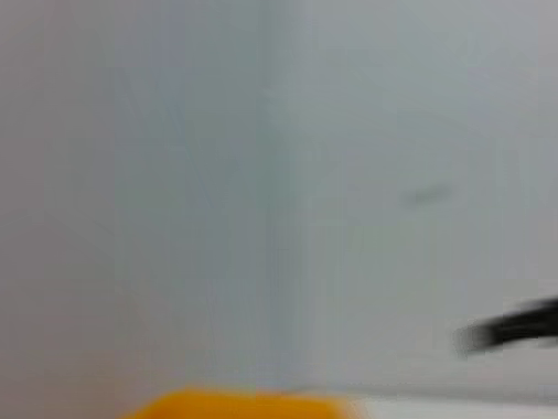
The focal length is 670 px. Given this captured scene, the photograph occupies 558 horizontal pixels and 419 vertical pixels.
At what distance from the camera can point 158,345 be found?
66.7 centimetres

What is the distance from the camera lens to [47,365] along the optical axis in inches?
21.41

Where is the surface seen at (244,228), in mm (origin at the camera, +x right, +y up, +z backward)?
(-42, -24, -817)

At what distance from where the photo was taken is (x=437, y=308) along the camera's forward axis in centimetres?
90.9

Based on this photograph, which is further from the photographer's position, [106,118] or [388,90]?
[388,90]

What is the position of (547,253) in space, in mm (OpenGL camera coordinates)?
(328, -53, -848)

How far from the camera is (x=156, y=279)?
0.667 metres

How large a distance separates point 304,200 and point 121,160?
38.2 centimetres

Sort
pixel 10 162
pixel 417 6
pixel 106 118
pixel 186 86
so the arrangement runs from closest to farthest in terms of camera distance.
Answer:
pixel 10 162 < pixel 106 118 < pixel 186 86 < pixel 417 6

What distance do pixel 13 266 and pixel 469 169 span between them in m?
0.577

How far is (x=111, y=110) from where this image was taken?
0.619 m

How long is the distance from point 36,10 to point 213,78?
0.259 metres

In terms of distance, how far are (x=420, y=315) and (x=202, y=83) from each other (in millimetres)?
432

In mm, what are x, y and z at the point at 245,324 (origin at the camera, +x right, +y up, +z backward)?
(-41, -139, -812)

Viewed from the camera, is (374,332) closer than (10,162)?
No

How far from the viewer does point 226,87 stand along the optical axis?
0.794 m

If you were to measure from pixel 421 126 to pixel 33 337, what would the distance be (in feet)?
1.840

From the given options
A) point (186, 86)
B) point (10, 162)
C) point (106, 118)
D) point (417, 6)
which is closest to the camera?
point (10, 162)

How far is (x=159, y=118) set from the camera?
68.0 centimetres

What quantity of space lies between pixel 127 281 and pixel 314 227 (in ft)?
1.275

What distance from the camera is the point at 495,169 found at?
85.6cm

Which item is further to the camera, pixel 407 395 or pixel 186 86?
pixel 407 395

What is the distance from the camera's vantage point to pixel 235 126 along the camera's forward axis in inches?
31.81
